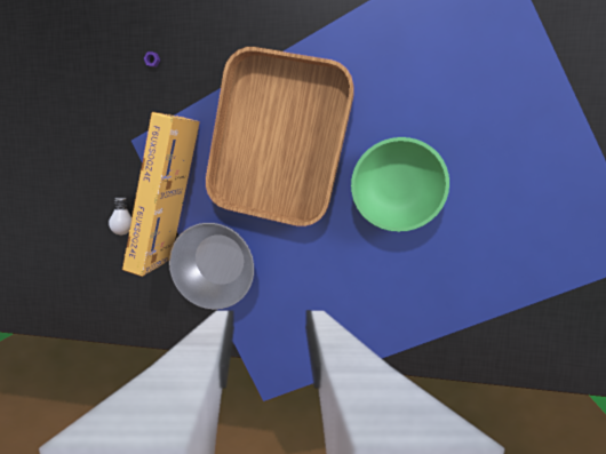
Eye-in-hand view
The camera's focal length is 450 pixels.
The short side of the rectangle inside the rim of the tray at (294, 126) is 4.5 inches.
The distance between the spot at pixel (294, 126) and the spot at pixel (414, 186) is 4.9 inches.
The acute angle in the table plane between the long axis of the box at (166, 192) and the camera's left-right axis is 75 deg.
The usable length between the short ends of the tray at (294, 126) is 5.7 inches.
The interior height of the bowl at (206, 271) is 1.1 inches.
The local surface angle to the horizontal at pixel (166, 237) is 90 deg.
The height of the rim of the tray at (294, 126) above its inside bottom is 0.8 inches.
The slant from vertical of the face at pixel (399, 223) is 26 deg.
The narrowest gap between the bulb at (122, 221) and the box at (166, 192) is 1.0 inches.
